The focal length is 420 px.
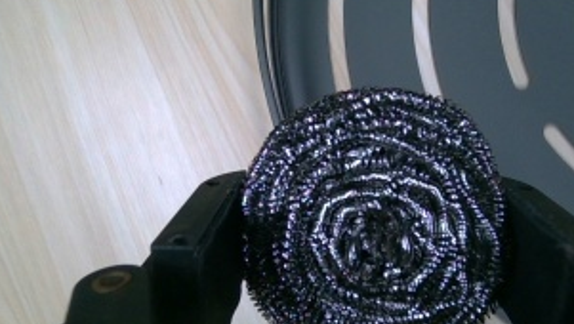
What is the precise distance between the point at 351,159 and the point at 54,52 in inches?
8.12

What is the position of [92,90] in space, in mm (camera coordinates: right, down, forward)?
(-96, -35, 214)

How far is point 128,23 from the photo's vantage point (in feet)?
0.706

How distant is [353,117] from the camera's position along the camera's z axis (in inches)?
2.69

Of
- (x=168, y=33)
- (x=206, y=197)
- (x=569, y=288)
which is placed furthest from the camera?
(x=168, y=33)

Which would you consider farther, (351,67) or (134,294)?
(351,67)

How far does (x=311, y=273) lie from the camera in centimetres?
6.9

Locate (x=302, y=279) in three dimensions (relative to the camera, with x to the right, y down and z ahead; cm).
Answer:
(0.3, 2.0, 7.0)

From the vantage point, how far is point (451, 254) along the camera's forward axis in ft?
0.218

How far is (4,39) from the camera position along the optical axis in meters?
0.224

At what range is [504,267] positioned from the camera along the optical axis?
2.87 inches

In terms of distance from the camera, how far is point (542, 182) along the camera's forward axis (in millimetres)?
176

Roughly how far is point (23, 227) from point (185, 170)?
0.086 m

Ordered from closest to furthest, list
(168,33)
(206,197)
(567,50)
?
1. (206,197)
2. (567,50)
3. (168,33)

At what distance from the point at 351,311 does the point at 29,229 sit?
199mm

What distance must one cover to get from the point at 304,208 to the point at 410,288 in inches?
0.86

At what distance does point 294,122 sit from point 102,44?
7.06 inches

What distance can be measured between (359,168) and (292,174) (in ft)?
0.038

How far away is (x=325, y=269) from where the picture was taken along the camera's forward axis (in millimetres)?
68

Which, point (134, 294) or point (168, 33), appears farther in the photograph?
point (168, 33)

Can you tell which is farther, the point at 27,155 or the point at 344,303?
the point at 27,155

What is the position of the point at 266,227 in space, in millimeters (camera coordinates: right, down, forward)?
(-4, 12, 74)

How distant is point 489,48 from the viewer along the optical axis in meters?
0.185
